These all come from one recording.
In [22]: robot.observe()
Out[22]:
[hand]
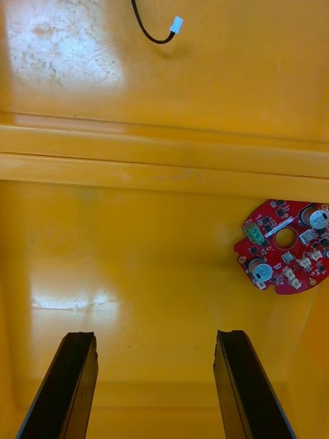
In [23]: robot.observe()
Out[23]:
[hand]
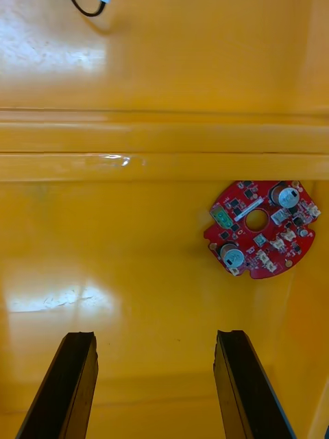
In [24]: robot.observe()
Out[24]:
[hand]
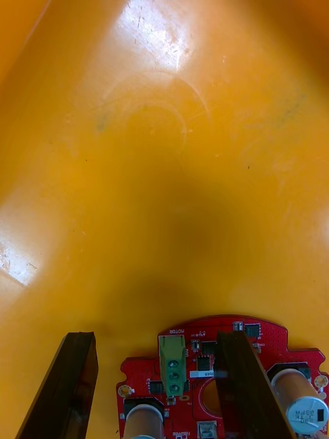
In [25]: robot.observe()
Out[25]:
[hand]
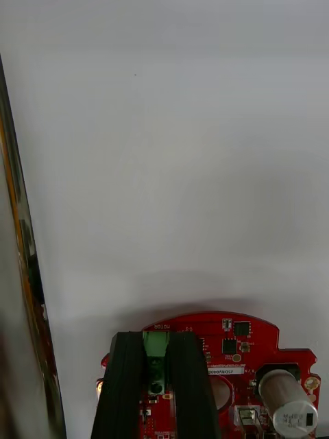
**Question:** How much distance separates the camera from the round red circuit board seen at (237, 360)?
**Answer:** about 4.3 in

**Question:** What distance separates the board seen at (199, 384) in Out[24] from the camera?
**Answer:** about 4.5 in

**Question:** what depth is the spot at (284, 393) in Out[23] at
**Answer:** about 10.9 in

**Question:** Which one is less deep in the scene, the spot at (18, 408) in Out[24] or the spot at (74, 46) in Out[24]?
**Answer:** the spot at (74, 46) in Out[24]

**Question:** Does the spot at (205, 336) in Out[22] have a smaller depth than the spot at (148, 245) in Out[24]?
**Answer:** no

